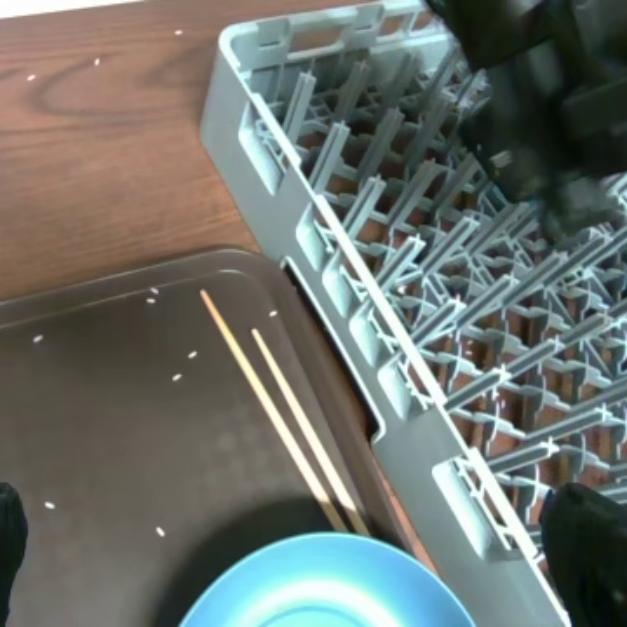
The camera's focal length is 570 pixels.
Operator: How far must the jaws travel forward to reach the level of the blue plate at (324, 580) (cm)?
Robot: 16.9 centimetres
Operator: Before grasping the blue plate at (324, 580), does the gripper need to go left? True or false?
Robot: false
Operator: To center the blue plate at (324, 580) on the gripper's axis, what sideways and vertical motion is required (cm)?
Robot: 2.3 centimetres right, 22.8 centimetres down
